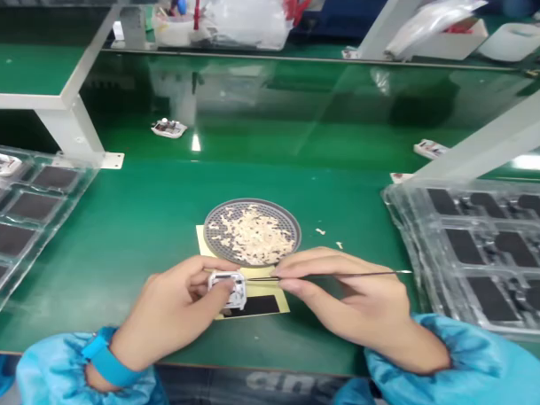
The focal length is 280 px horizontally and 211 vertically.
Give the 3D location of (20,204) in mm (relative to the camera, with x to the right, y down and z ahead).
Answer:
(-294, 0, 264)

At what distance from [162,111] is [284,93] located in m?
0.337

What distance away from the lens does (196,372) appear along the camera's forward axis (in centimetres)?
37.7

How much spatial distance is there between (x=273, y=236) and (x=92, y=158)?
26.6 cm

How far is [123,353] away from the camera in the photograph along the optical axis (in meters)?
0.187

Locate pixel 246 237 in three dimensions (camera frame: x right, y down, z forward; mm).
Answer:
(-29, 56, 336)

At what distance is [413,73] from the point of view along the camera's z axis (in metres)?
0.761

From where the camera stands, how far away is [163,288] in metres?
0.219

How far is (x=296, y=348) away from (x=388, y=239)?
21.4cm

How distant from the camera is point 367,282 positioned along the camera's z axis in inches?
8.86

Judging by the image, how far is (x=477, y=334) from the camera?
0.262 metres

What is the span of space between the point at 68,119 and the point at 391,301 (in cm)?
37.0

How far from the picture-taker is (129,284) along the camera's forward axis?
0.889ft

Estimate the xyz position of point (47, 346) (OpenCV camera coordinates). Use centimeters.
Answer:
(-19.3, 17.1, 18.9)

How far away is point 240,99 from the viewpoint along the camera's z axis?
31.39 inches

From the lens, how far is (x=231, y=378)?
0.396 meters
